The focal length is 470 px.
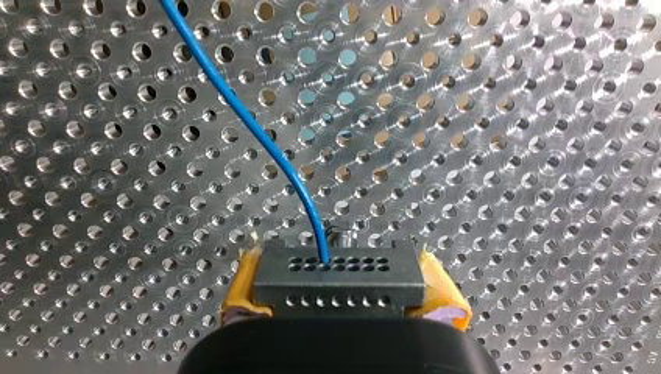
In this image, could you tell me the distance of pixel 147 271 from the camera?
28.2 centimetres

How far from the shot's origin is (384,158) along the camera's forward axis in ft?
0.824

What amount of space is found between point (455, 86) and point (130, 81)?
163mm

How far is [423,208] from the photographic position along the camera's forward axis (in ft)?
0.862

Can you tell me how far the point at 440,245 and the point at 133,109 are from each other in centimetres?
18.4

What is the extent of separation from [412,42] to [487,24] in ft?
0.117

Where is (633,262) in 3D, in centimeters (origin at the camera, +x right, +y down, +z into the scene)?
(17.6, 3.7, 27.6)

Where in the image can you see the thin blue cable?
(258, 130)

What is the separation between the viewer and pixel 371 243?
276mm

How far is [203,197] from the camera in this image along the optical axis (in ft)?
0.858

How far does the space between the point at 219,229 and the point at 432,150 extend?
128mm

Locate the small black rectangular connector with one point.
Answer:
(340,275)

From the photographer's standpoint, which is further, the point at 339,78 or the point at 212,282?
the point at 212,282

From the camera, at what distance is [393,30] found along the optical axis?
0.225m

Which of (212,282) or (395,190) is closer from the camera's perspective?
(395,190)

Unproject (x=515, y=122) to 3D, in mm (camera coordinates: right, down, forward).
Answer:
(94, -40, 243)

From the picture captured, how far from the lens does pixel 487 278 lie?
28.1 centimetres

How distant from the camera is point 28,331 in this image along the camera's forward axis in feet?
0.985
